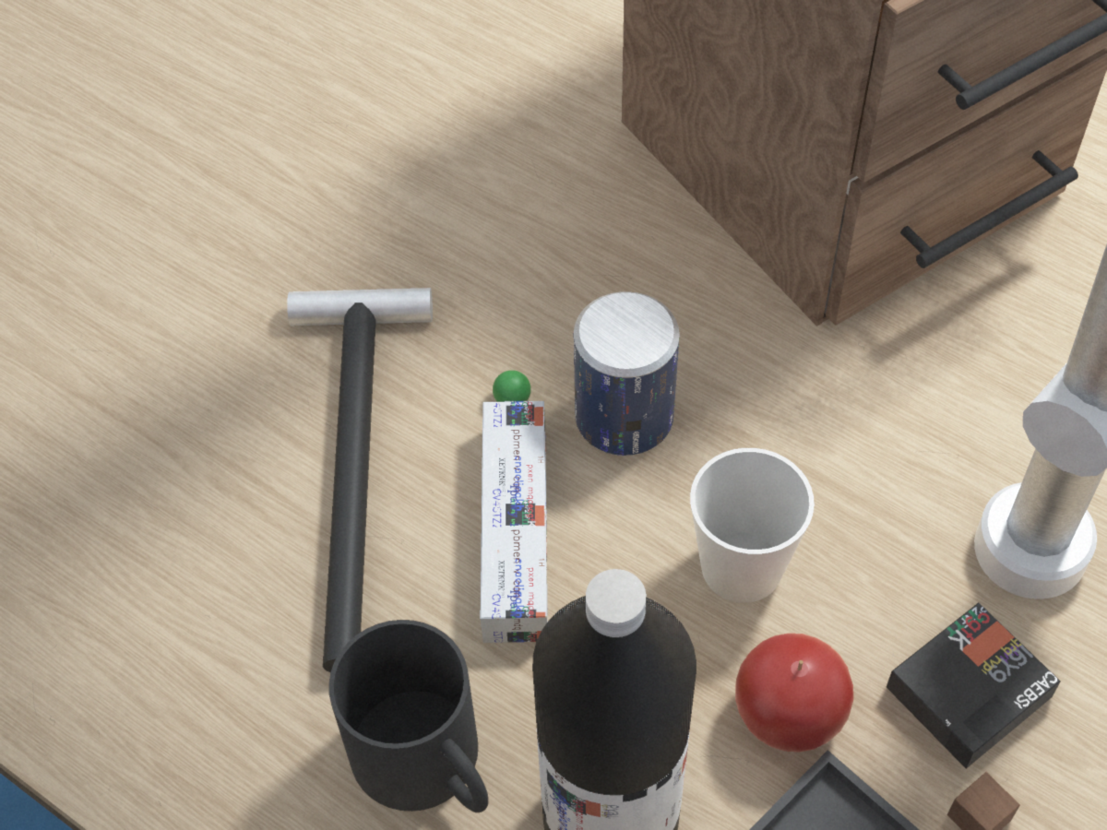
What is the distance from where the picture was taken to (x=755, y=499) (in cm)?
118.3

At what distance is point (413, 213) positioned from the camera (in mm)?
1390

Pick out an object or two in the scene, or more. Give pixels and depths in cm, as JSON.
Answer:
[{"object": "mug", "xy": [408, 705], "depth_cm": 114.5}, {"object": "box", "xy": [972, 684], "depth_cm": 112.0}]

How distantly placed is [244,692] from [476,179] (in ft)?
1.585

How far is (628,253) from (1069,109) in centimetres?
35.4

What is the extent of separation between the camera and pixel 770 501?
117.7 cm

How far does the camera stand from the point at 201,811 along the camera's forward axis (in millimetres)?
1110

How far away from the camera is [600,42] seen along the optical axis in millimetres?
1494

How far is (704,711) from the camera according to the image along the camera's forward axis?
1142 mm

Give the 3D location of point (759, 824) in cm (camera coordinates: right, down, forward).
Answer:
(13.2, 26.1, 108.2)

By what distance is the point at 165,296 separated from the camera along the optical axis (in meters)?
1.347

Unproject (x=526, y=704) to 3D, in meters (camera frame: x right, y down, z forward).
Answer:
(-0.018, 0.196, 1.148)

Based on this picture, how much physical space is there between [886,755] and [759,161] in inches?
17.49

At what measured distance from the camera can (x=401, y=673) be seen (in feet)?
3.692

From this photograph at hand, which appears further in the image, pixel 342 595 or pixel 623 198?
pixel 623 198

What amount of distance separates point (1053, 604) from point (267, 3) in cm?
86.2

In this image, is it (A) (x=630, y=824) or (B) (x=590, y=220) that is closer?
(A) (x=630, y=824)

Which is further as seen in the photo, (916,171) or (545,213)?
(545,213)
